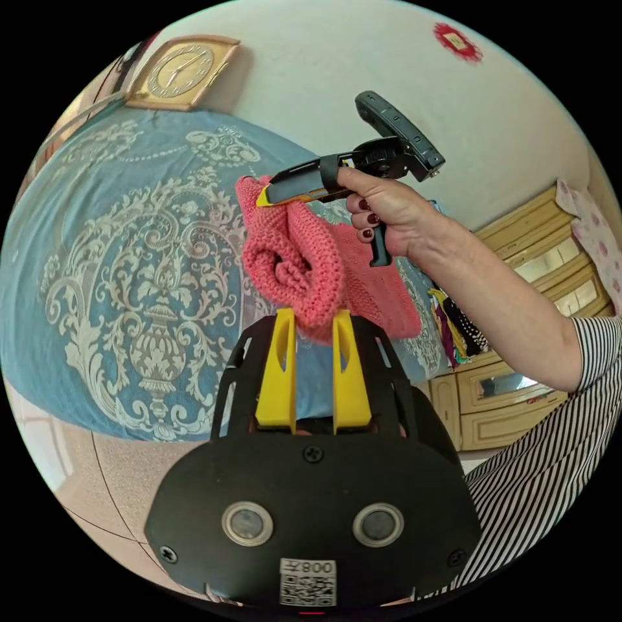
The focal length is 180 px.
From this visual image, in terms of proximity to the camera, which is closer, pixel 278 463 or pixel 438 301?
pixel 278 463

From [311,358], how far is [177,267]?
0.259m

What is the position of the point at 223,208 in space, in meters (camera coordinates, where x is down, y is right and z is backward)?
(-0.221, -0.182, -0.303)

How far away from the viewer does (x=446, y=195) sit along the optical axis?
90.7cm

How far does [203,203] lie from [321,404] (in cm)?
43.7

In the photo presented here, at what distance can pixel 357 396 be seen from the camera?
0.230ft

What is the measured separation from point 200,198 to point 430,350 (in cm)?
85.8

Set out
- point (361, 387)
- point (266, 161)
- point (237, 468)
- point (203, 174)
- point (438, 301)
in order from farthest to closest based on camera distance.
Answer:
point (438, 301) → point (266, 161) → point (203, 174) → point (361, 387) → point (237, 468)

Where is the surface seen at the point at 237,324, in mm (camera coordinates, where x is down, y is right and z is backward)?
(10, -111, -253)

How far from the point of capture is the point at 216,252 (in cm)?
27.0

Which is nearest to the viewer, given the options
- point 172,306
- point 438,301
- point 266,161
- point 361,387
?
point 361,387

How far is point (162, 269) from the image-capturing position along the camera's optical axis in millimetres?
206

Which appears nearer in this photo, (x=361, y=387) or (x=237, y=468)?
(x=237, y=468)

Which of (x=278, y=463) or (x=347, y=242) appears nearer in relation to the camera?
(x=278, y=463)

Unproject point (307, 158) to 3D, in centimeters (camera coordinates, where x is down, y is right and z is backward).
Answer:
(-67.8, -2.5, -60.0)

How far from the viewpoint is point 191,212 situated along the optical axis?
0.839ft

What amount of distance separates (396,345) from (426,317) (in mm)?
375

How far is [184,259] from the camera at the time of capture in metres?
0.229

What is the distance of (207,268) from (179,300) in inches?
2.78

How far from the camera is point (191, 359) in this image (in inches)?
7.78

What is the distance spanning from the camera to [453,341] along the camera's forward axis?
0.722 m

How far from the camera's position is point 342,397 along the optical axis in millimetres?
70
